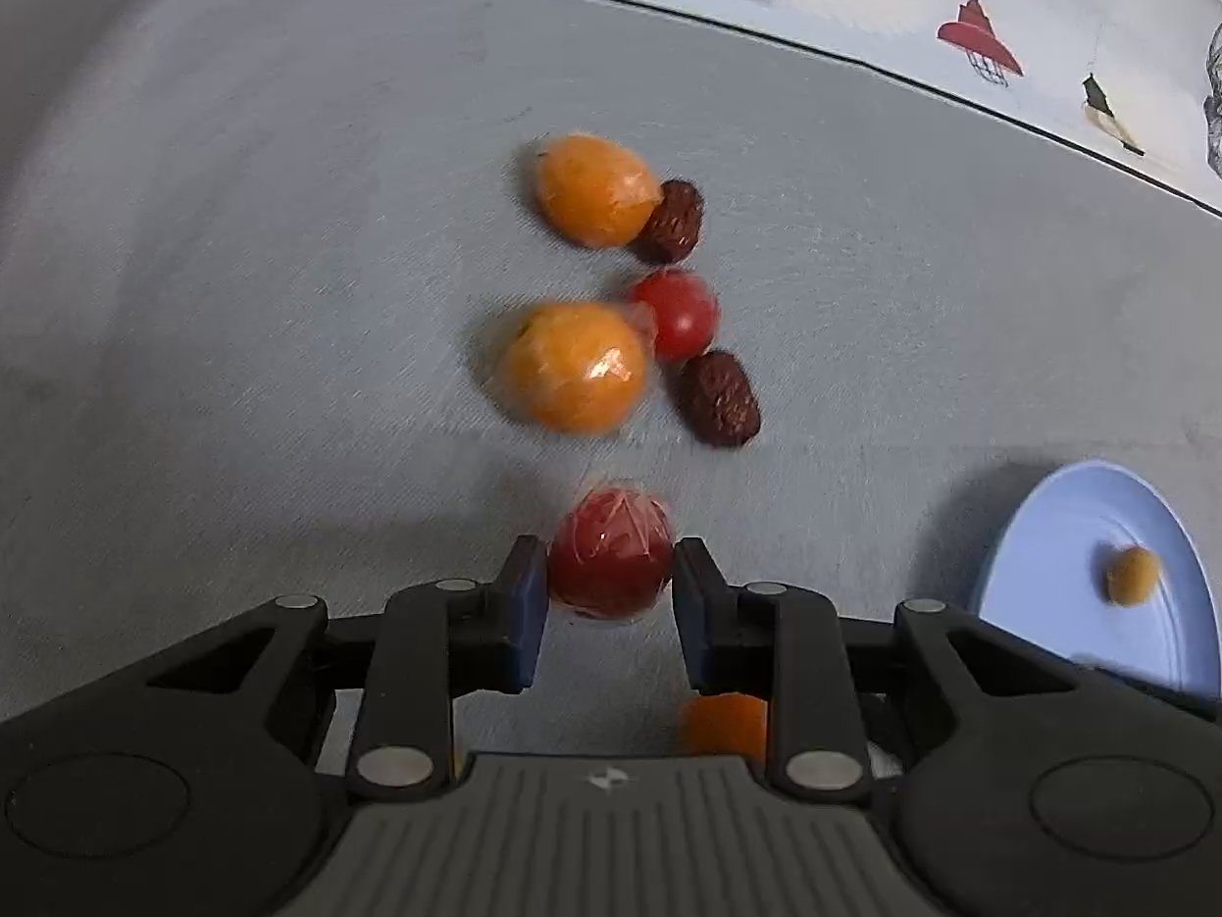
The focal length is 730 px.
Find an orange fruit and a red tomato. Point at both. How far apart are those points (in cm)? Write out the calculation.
Orange fruit: pixel (599, 194), depth ≈ 22.8 cm
Red tomato: pixel (682, 301), depth ≈ 22.3 cm
Gap across the image ≈ 4.3 cm
Depth gap = 22.8 - 22.3 = 0.5 cm
Straight-line distance = √(gap across the image² + depth gap²) = √(4.3² + 0.5²) = 4.3 cm
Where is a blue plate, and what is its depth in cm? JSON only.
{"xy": [1041, 588], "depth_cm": 25.3}
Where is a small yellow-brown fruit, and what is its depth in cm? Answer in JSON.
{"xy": [1134, 575], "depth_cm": 25.8}
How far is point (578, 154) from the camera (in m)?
0.228
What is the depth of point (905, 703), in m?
0.082
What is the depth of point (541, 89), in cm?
26.8
